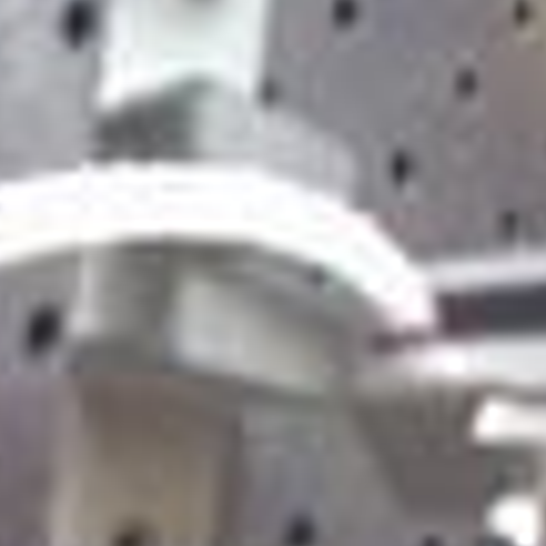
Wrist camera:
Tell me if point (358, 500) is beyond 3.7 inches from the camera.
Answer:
yes
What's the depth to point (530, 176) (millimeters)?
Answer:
221 millimeters.
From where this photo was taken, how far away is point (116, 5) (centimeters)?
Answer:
Roughly 14.9 centimeters from the viewpoint.
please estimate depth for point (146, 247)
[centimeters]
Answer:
It's about 14.0 centimeters away.
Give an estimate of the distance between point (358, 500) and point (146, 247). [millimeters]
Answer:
The distance is about 63 millimeters.
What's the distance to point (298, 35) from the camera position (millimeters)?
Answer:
Roughly 177 millimeters from the viewpoint.
